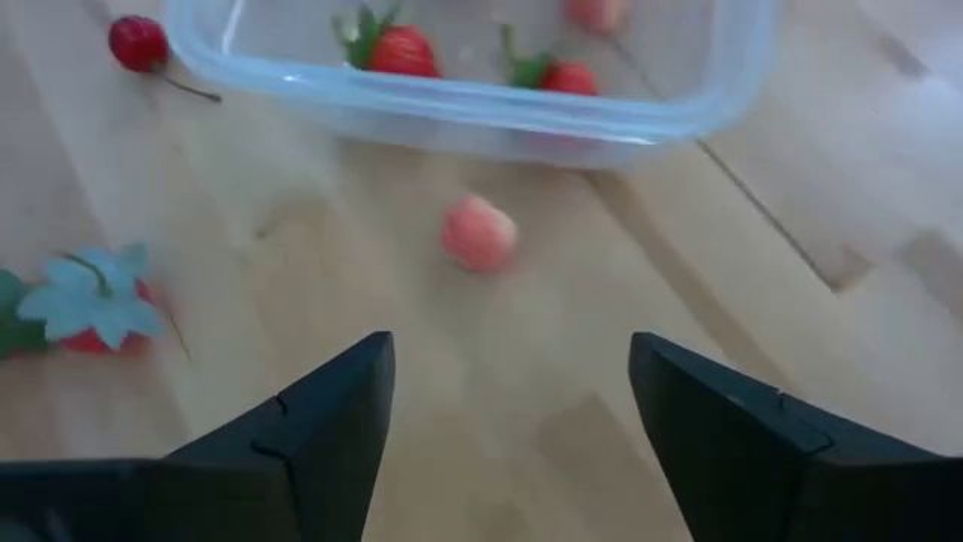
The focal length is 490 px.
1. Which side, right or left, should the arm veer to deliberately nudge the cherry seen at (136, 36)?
left
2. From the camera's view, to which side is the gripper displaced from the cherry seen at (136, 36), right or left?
right
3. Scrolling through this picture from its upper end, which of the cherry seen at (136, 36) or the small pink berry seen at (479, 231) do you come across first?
the cherry
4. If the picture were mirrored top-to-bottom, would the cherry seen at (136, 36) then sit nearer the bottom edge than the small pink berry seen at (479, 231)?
yes
